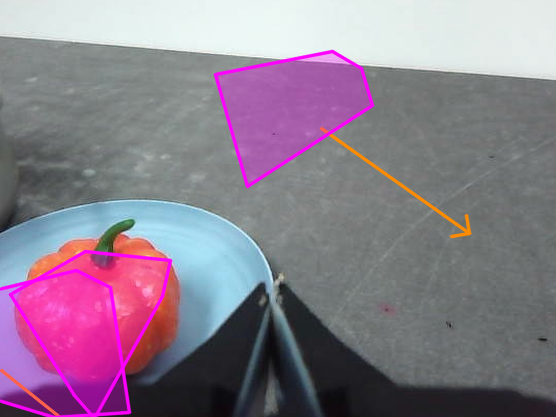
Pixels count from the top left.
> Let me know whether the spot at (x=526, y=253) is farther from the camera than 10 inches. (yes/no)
yes
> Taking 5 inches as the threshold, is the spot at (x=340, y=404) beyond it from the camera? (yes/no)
no
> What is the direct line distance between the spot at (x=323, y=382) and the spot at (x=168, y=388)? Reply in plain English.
It comes to 1.2 inches.
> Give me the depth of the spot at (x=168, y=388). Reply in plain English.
It's about 2.2 inches away.
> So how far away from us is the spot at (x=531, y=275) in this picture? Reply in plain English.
12.7 inches, roughly.
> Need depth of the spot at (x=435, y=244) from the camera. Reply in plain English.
The depth is 13.8 inches.
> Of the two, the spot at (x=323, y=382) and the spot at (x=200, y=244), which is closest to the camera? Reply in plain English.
The spot at (x=323, y=382) is closest.
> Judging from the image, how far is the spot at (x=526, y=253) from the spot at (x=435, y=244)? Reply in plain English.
2.5 inches
